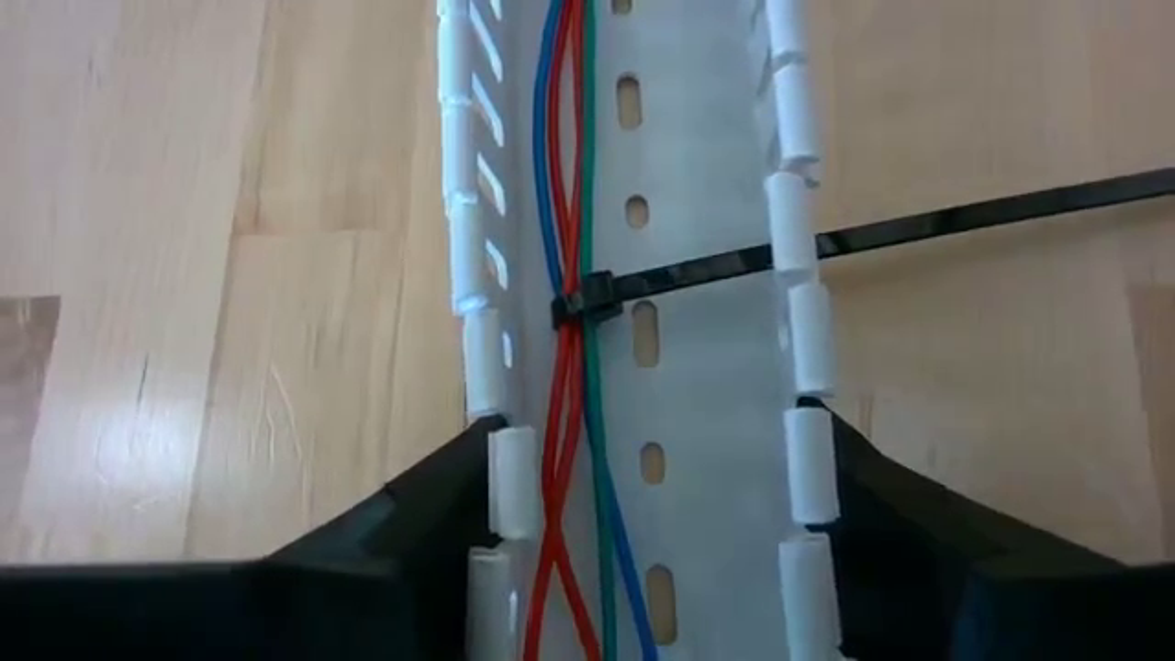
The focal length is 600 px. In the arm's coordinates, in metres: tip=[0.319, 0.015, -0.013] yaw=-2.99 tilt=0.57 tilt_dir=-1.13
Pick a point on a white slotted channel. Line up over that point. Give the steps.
White slotted channel: at (707, 423)
Spot straight below the gripper: (652, 440)
Offset right in the image ≈ 0.012 m
Offset up in the image ≈ 0.003 m
Image right, in the arm's axes = (cos(yaw), sin(yaw)) = (cos(-2.99), sin(-2.99)) = (-0.989, -0.151)
Image up, in the arm's axes = (-sin(yaw), cos(yaw)) = (0.151, -0.989)
Move = offset right × image right + offset up × image up = 0.012 × (-0.989, -0.151) + 0.003 × (0.151, -0.989) = (-0.011, -0.005) m
Target = tip + move = (0.319, 0.015) + (-0.011, -0.005) = (0.308, 0.010) m
Length of the move = √((-0.011)² + (-0.005)²) = 0.012 m
Already lined up (within 0.02 m)? 0.012 < 0.02, so yes
